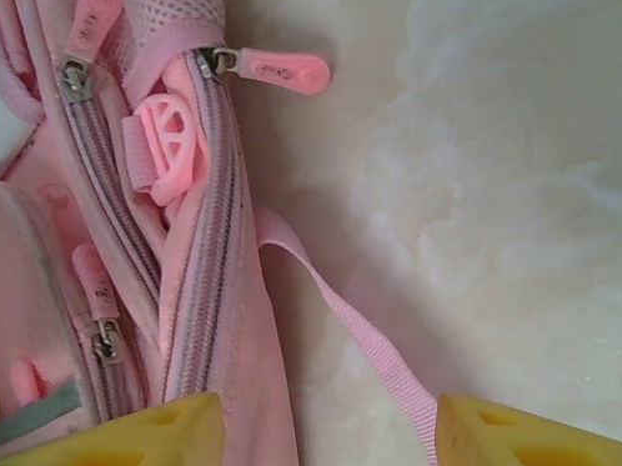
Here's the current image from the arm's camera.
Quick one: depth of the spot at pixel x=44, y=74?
~0.165 m

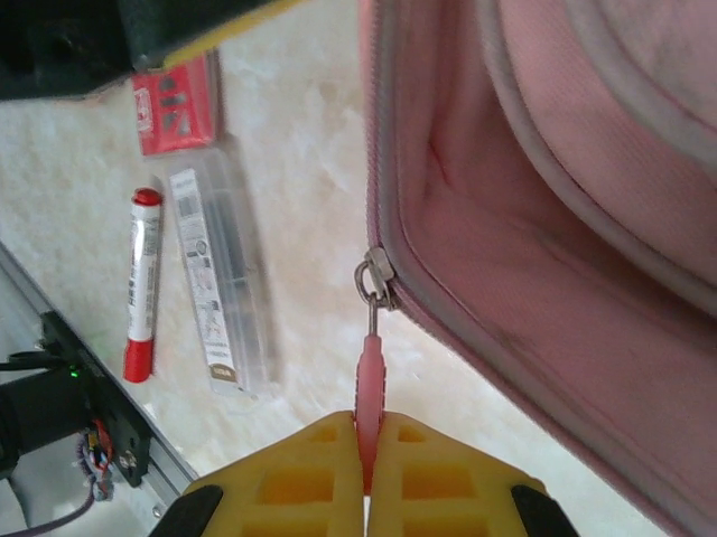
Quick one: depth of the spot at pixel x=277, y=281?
~0.221 m

